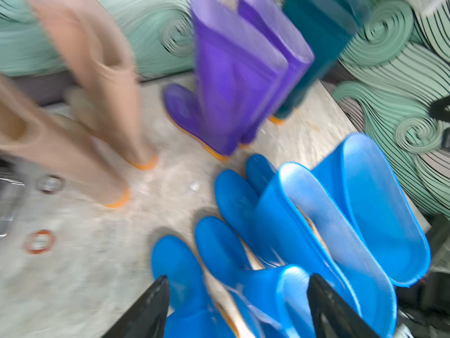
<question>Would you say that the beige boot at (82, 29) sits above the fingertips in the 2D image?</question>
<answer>yes</answer>
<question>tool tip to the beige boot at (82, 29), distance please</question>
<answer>approx 306 millimeters</answer>
